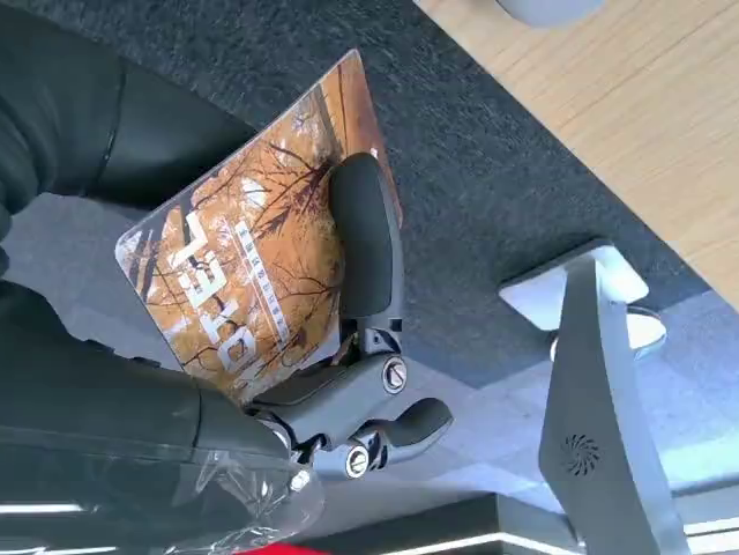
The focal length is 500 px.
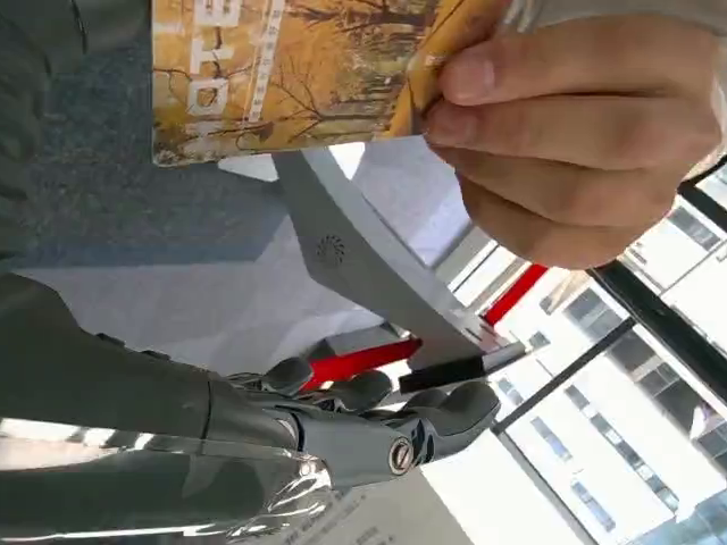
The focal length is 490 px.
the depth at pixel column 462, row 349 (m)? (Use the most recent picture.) roughly 1.17 metres
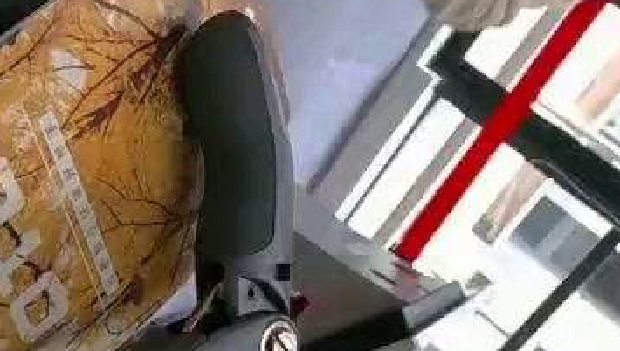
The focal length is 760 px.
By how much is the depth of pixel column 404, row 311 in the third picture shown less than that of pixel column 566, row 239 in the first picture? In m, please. 0.24 metres
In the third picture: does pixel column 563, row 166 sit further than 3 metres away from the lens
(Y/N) Y
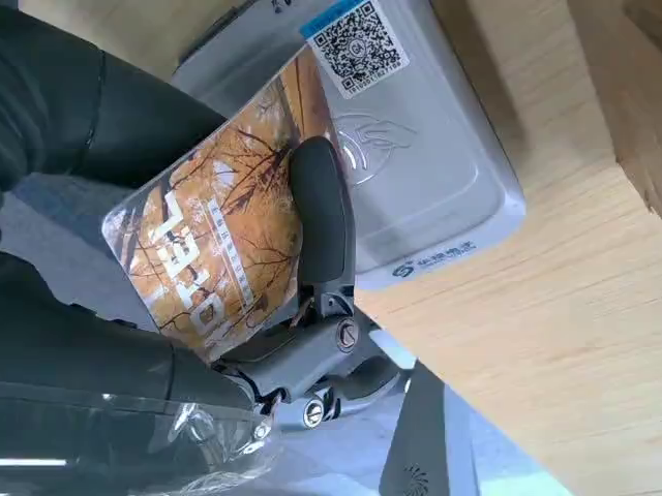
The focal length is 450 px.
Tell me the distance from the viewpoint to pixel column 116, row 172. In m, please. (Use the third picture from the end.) roughly 1.41 metres
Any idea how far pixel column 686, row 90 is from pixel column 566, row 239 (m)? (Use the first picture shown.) roughly 1.26 metres
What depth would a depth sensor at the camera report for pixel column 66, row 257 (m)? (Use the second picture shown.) roughly 1.53 metres
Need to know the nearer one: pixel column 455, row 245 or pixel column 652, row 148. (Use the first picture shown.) pixel column 652, row 148
